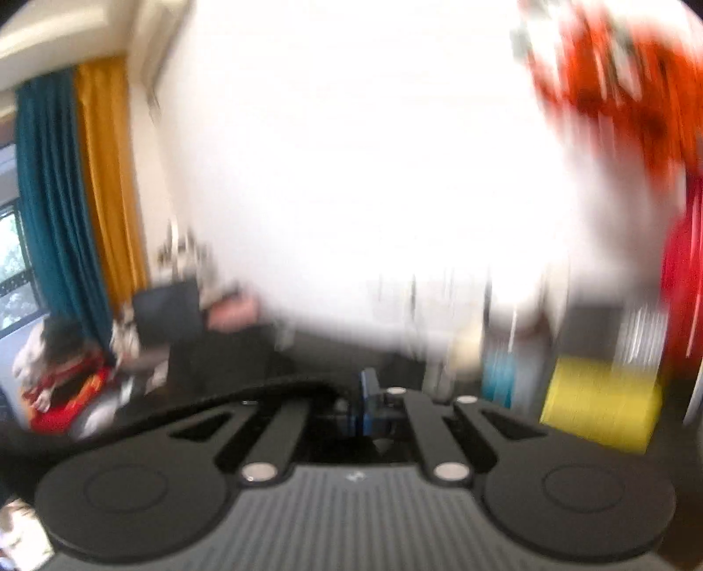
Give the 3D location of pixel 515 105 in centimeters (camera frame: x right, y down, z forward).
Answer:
(23.9, -26.3, 38.0)

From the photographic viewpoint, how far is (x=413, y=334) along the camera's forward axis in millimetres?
677

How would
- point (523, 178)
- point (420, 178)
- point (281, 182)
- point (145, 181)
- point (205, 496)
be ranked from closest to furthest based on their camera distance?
1. point (205, 496)
2. point (523, 178)
3. point (420, 178)
4. point (281, 182)
5. point (145, 181)

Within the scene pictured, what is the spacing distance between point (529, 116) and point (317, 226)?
0.547 metres

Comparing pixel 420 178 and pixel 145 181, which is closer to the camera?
pixel 420 178

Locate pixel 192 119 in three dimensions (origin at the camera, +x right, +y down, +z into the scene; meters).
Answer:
(-0.675, -0.712, 1.147)

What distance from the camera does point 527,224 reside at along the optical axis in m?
0.436

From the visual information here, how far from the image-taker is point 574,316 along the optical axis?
0.904ft

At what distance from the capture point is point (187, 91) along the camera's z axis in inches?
43.75

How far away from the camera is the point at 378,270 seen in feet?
2.281

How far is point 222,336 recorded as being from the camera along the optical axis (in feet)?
2.669

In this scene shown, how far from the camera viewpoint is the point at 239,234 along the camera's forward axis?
3.667 feet

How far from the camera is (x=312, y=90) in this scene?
0.646 meters

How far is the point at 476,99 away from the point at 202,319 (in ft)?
3.360

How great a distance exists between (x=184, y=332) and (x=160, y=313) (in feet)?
0.486

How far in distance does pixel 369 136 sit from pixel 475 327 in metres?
0.409

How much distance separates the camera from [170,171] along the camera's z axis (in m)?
1.532

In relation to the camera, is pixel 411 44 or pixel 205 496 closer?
pixel 205 496

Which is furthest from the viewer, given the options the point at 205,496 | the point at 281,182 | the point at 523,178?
the point at 281,182

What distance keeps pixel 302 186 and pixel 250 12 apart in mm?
602

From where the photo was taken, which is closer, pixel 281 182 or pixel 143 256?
pixel 281 182

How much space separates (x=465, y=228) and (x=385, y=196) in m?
0.177

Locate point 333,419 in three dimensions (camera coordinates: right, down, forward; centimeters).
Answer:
(-0.5, 3.7, 8.5)
